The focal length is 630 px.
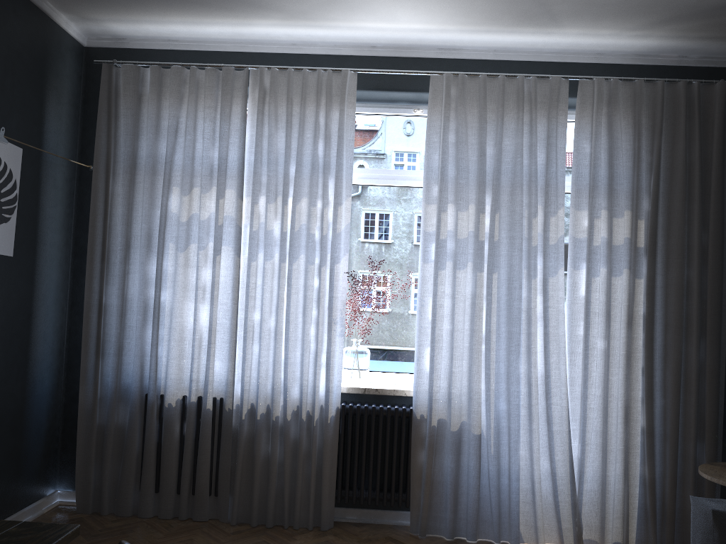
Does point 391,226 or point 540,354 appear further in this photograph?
point 391,226

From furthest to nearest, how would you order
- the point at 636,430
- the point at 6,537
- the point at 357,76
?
1. the point at 357,76
2. the point at 636,430
3. the point at 6,537

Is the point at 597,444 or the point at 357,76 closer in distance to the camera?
the point at 597,444

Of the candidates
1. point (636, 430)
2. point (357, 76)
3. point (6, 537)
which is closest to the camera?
point (6, 537)

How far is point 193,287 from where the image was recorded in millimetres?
3881

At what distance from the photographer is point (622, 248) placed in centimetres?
371

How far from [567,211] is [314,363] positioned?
1938mm

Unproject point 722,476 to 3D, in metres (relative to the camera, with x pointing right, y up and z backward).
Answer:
(1.73, -0.94, -3.02)

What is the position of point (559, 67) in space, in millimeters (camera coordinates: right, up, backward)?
(1245, 1358, -3977)

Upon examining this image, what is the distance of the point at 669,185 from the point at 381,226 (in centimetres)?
178

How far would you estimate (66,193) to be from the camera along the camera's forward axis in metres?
3.97

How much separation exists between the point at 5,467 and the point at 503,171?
10.8 ft

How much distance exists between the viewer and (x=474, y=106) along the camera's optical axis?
150 inches

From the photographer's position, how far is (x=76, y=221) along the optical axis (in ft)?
13.3

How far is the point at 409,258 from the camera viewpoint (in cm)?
418

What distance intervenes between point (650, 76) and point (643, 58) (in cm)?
12

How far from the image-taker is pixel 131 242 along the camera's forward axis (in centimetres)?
389

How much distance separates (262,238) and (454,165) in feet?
4.10

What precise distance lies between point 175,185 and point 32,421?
64.4 inches

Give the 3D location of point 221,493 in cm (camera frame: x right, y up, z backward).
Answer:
(-85, -127, -378)

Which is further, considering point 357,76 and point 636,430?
point 357,76

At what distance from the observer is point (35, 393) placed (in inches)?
146

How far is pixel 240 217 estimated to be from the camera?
12.5 feet
